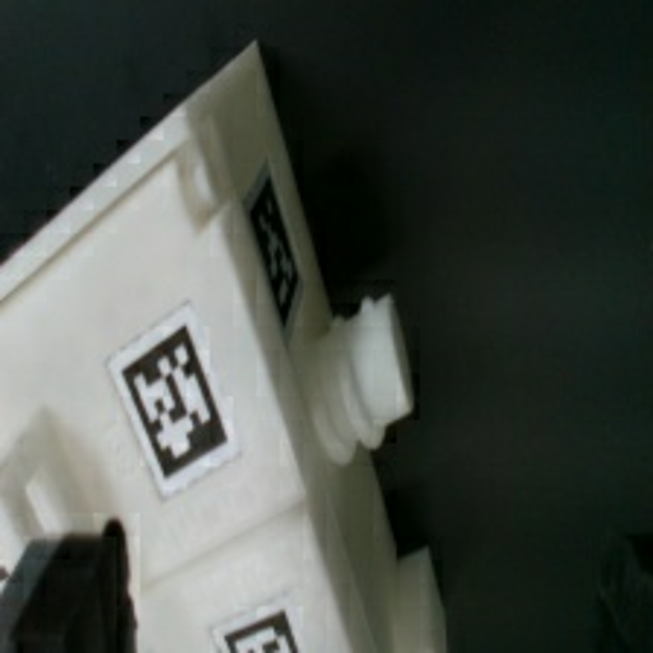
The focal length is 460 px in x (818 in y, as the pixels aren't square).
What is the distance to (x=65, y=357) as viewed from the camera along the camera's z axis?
0.113 m

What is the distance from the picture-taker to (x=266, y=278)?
0.384 ft

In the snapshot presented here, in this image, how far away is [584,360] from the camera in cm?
15.8

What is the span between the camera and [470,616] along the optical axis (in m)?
0.191

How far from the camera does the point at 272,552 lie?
0.121 meters

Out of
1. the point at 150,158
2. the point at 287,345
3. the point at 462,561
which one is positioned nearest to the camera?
the point at 150,158

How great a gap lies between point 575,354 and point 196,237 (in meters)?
0.127

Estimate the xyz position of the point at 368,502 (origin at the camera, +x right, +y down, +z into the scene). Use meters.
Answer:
(0.013, 0.036, 0.163)

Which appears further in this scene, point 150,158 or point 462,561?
point 462,561

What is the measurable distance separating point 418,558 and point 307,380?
0.267 ft

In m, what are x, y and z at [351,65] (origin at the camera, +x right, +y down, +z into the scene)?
(0.006, -0.045, 0.143)

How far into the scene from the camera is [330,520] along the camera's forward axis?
0.413ft

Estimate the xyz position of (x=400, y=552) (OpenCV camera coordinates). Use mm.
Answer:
(28, 53, 187)

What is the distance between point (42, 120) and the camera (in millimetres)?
161

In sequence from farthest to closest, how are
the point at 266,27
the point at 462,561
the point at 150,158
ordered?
the point at 462,561 → the point at 266,27 → the point at 150,158

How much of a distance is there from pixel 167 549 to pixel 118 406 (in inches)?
1.04

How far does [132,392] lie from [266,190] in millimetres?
46

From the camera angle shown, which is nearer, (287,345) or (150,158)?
(150,158)

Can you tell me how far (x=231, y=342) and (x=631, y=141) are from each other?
12.3cm

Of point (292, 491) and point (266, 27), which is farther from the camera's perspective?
point (266, 27)

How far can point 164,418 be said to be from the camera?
0.114 metres

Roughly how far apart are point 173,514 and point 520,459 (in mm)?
121

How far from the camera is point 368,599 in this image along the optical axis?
14.3 centimetres
